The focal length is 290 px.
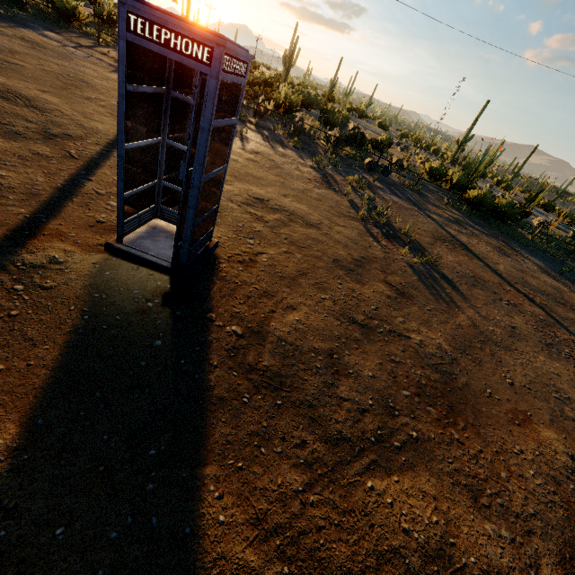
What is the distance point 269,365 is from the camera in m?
3.34

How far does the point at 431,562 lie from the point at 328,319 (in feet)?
9.09

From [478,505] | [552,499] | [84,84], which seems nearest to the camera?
[478,505]

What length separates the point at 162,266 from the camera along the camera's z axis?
3.89m

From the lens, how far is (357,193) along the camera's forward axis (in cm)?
1156

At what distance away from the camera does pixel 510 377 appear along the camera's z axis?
4.96 m

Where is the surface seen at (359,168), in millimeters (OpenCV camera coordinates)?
(4151, -6832, 16500)

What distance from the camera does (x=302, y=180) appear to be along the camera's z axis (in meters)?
10.3

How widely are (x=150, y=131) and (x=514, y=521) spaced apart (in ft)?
19.7

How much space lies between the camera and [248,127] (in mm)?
14156

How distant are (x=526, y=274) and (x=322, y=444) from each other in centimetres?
1216

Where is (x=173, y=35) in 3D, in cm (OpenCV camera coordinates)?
(-103, -229, 261)

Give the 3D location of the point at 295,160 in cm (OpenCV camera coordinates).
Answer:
(33, -543, 1227)

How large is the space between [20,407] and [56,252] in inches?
80.5

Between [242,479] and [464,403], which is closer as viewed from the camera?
[242,479]

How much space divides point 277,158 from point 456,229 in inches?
334

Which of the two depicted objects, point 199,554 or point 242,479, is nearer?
point 199,554

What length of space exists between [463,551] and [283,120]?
68.8 ft

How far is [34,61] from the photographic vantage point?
31.8 ft

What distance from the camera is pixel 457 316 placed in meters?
6.14

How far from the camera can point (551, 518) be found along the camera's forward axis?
3043 millimetres

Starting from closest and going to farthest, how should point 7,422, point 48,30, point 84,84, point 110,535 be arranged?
point 110,535
point 7,422
point 84,84
point 48,30
